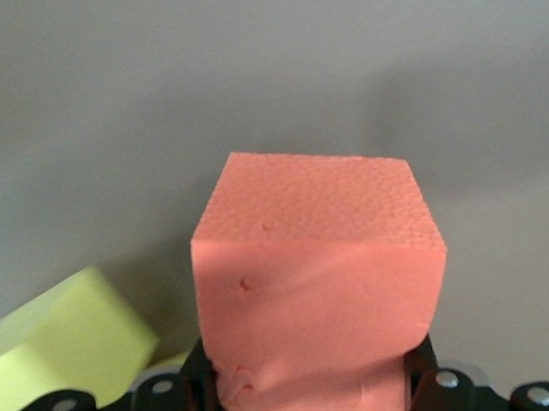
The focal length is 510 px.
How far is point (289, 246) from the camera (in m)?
0.115
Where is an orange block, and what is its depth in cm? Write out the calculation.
Position in the image: (317, 250)
Endpoints: (197, 300), (436, 300)
Size in pixels = 436 − 197 = 239 px
Real size ≈ 5.7 cm
Depth = focal length × real size / size in pixels = 510 × 5.7 / 239 = 12.2 cm
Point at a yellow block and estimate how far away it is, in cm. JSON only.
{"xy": [78, 338], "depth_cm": 23.0}
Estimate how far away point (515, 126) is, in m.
0.255
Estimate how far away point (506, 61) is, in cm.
24.5
